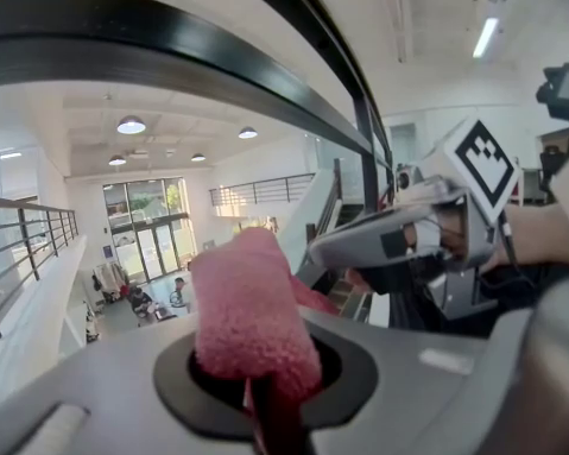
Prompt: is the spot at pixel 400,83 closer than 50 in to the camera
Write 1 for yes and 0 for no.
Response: 0

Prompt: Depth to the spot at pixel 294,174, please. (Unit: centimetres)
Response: 546.3 cm

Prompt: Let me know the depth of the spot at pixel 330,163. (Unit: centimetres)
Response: 521.7 cm

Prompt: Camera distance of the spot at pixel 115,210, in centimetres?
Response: 464.0 cm

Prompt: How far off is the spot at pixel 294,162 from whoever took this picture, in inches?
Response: 213.3 in

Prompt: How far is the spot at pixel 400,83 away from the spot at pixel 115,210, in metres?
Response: 9.056 m

